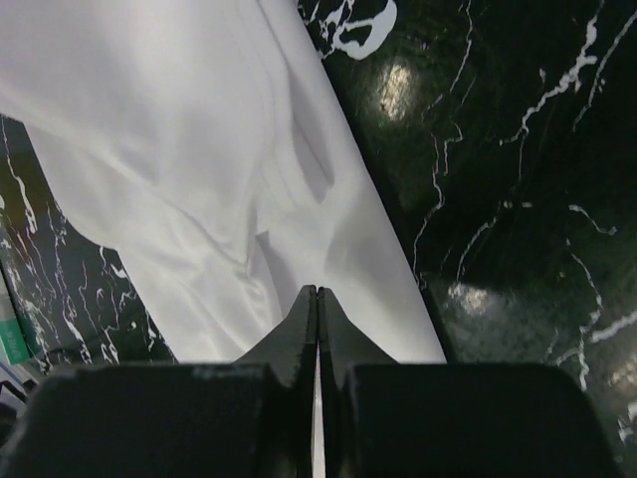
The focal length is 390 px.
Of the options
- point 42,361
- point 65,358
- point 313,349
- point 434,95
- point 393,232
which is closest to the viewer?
point 313,349

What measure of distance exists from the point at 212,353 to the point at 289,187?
0.427 feet

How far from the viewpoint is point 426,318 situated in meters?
0.15

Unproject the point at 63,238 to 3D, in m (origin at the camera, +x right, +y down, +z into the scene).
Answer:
(-0.197, -0.004, 0.294)

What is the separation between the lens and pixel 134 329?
0.30 m

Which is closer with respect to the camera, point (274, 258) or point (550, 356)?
point (550, 356)

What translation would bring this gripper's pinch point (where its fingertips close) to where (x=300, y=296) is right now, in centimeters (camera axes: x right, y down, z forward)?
(-0.6, -0.2, -1.9)

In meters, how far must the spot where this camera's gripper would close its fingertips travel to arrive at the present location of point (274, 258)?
0.03

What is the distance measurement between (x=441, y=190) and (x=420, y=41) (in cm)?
4.5

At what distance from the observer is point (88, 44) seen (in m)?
0.16

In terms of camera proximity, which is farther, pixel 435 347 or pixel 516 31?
pixel 435 347

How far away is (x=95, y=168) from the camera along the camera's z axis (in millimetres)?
196

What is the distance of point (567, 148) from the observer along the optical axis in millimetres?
104

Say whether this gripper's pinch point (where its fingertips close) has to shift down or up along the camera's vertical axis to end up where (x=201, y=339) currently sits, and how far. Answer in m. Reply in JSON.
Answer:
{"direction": "down", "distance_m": 0.037}

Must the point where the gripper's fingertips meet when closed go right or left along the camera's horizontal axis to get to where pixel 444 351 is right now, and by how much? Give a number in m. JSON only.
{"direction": "right", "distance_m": 0.050}

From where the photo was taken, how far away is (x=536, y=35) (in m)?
0.10

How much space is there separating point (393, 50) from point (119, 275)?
0.781ft

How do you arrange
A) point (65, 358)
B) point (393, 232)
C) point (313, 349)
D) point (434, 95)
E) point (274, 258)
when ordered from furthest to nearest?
point (65, 358), point (274, 258), point (393, 232), point (434, 95), point (313, 349)

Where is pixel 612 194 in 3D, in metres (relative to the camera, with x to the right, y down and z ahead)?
(0.078, -0.013, 0.104)

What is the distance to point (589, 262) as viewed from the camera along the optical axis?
0.11 metres

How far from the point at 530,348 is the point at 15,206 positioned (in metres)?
0.38

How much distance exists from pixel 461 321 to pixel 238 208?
0.316 feet

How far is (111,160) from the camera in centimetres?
16.8

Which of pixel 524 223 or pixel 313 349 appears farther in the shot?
pixel 524 223

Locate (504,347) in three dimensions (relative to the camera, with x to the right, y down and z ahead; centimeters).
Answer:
(6.6, 3.7, 14.0)

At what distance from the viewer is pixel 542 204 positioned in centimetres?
11.4

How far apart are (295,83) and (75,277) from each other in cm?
27.7
